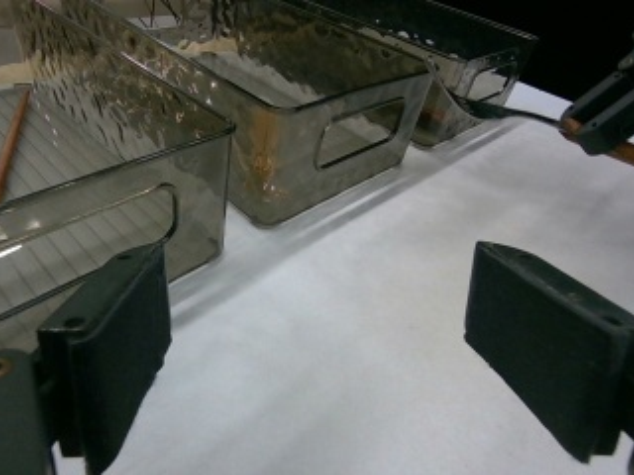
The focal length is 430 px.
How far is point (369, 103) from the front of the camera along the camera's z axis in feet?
0.839

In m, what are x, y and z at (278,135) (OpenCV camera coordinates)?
(-0.019, -0.051, 0.211)

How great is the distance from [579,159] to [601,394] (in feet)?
1.320

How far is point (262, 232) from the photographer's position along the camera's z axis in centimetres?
25.1

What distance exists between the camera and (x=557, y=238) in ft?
0.991

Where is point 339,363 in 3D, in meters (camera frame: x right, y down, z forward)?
(0.010, 0.056, 0.193)

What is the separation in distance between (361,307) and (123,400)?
161mm

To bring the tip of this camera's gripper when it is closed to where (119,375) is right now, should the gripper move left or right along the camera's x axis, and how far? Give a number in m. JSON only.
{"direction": "left", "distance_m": 0.034}

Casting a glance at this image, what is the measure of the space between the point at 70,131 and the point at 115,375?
0.287 meters

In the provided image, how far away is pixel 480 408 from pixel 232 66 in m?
0.388

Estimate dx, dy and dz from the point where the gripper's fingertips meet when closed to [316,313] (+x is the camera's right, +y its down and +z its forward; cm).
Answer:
(-0.3, 3.1, 9.9)

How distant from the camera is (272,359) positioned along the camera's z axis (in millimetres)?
187

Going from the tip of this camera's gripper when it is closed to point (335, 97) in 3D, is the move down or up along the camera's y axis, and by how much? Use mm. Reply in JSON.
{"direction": "up", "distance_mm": 80}

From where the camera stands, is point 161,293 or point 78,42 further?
point 78,42

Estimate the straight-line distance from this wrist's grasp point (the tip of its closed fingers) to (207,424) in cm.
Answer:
9.1

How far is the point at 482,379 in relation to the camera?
0.660ft

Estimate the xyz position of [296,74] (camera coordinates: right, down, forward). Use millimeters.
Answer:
(-20, -150, 392)

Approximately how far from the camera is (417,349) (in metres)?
0.207

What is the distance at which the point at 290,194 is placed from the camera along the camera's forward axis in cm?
24.7

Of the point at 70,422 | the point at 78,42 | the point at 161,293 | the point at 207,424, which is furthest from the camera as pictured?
the point at 78,42

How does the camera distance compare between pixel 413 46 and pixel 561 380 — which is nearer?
pixel 561 380

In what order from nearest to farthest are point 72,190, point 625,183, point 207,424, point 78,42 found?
1. point 72,190
2. point 207,424
3. point 78,42
4. point 625,183

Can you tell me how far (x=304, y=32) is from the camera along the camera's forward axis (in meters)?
0.366

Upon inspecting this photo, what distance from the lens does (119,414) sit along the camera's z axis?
0.068 m

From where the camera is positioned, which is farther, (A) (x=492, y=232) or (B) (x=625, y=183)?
(B) (x=625, y=183)

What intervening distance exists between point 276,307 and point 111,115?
0.164 metres

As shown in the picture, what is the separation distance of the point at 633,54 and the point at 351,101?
0.176 metres
